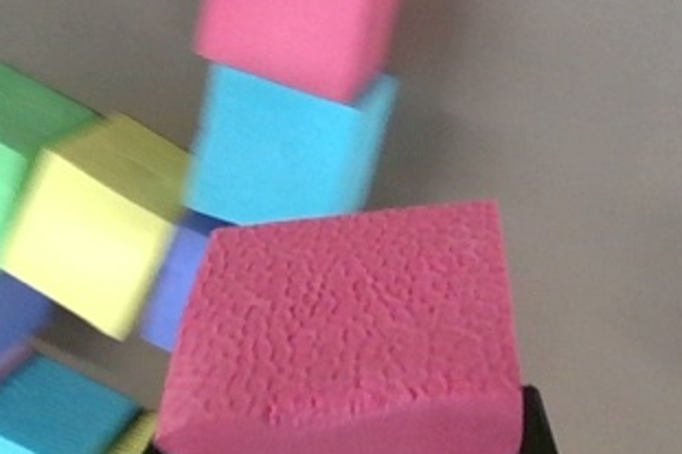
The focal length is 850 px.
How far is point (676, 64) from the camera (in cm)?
34.0
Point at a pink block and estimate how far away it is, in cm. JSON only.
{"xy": [345, 393], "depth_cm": 13.2}
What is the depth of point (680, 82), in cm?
34.1
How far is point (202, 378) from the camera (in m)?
0.140
